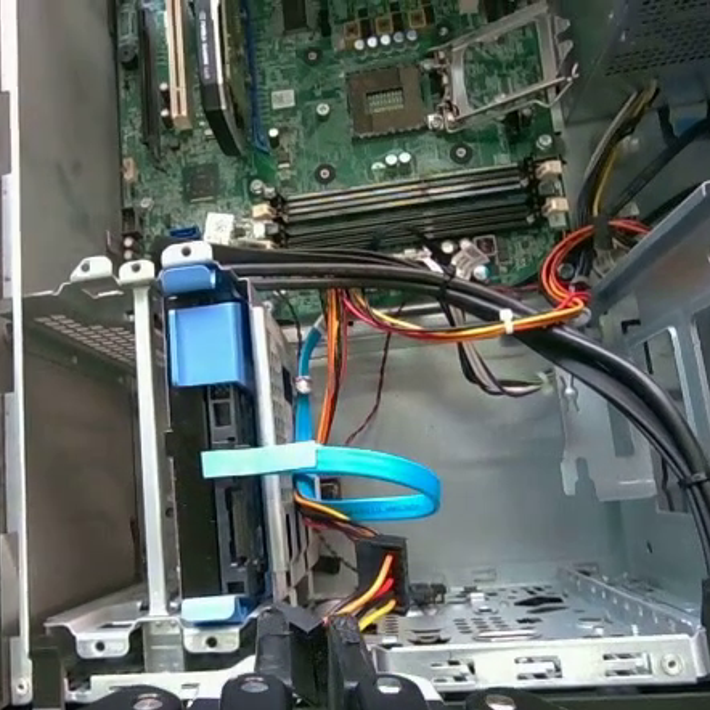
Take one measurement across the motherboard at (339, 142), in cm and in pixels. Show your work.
True size ≈ 24.8 cm
Opposite edges: (122, 142), (558, 142)
Size in pixels = 558 - 122 = 436 px
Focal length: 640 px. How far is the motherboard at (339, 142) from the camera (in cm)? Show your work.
Depth = focal length · true size / size in pixels = 640 · 24.8 / 436 = 36.4 cm
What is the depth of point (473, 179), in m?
0.339
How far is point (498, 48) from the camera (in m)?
0.350
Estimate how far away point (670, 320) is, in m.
0.238
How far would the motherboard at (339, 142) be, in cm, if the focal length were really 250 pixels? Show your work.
Depth = focal length · true size / size in pixels = 250 · 24.8 / 436 = 14.2 cm
